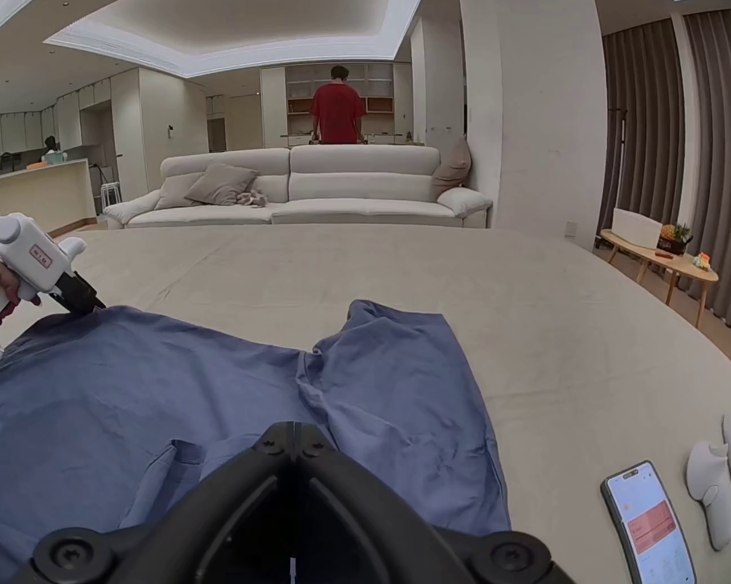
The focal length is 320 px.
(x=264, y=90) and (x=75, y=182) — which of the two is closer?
(x=75, y=182)

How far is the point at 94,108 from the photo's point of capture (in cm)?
330.2

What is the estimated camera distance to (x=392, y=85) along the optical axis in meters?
4.92

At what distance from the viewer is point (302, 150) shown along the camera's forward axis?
2252 mm

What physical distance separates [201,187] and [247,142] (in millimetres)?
5090

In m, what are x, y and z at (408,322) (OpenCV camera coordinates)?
(0.056, 0.039, 0.409)

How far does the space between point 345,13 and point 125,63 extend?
10.263 feet

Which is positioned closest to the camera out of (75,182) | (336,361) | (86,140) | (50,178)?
(336,361)

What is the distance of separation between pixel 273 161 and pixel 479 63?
1.64m

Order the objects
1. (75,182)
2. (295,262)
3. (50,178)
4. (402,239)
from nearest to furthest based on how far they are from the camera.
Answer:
1. (295,262)
2. (402,239)
3. (50,178)
4. (75,182)

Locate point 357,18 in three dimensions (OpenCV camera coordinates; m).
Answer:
(0.115, -3.690, 3.300)

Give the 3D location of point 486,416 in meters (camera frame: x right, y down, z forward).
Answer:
(0.117, 0.114, 0.275)

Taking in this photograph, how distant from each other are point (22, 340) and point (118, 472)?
0.33m

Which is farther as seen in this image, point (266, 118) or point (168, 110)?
point (266, 118)

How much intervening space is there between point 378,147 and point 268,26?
3.10m

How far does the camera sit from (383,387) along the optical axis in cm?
31.0

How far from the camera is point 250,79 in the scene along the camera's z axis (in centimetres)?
517.6

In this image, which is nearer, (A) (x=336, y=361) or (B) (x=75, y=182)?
(A) (x=336, y=361)

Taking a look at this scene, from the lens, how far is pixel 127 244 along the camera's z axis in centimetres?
77.9

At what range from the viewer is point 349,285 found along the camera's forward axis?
22.11 inches

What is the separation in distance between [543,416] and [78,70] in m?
5.43

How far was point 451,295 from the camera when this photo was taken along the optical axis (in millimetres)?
542

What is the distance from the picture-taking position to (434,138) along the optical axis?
3.32 metres
